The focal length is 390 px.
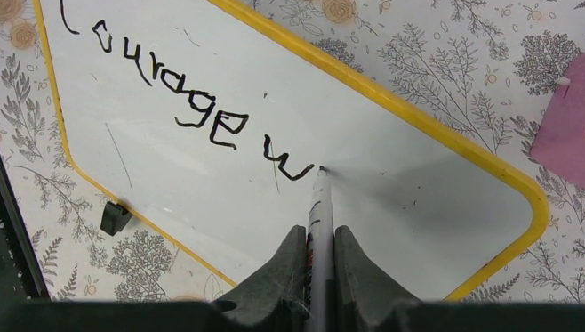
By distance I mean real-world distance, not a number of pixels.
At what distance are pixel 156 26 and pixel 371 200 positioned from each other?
5.49 inches

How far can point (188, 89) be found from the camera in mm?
216

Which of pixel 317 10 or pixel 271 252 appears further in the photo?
pixel 317 10

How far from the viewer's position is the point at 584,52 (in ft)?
1.065

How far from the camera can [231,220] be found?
26.1 centimetres

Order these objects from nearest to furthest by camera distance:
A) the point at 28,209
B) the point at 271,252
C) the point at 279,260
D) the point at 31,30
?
the point at 279,260 < the point at 271,252 < the point at 28,209 < the point at 31,30

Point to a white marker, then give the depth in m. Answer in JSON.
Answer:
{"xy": [319, 236], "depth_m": 0.132}

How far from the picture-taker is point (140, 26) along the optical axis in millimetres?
210

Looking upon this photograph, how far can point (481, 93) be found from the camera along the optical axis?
0.331 m

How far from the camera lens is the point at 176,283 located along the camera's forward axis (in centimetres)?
34.1

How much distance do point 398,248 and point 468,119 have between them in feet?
0.612

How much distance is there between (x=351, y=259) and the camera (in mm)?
105

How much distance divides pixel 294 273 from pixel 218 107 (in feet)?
0.443

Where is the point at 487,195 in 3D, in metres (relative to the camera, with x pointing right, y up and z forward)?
(0.082, -0.012, 0.155)

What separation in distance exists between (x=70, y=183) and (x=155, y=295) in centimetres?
13.2

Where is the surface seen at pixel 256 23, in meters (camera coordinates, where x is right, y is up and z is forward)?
(-0.015, 0.061, 0.171)

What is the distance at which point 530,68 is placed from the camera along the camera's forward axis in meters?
0.329

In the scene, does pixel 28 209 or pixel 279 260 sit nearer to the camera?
pixel 279 260
